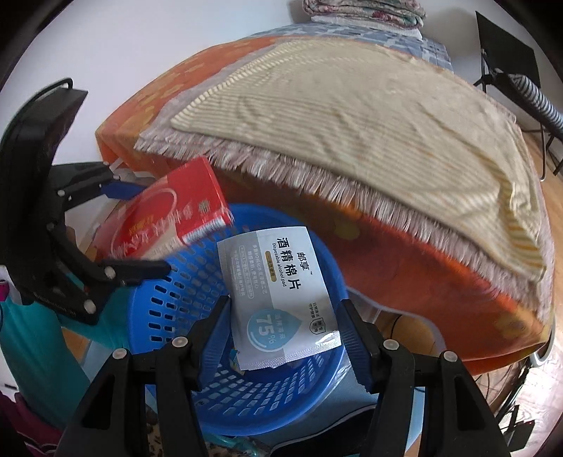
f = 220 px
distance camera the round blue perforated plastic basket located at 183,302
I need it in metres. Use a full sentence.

Looking through the camera, the round blue perforated plastic basket located at 183,302 is about 0.310 metres away.

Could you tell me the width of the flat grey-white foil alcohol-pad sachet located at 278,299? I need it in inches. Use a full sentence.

A grasp on the flat grey-white foil alcohol-pad sachet located at 278,299 requires a jaw opening of about 2.1 inches.

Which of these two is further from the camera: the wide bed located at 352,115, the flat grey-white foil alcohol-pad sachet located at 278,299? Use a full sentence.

Between the wide bed located at 352,115 and the flat grey-white foil alcohol-pad sachet located at 278,299, the one lying at greater depth is the wide bed.

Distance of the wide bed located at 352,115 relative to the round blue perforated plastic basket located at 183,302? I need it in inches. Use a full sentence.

The Euclidean distance from the round blue perforated plastic basket located at 183,302 to the wide bed located at 352,115 measures 13.8 inches.

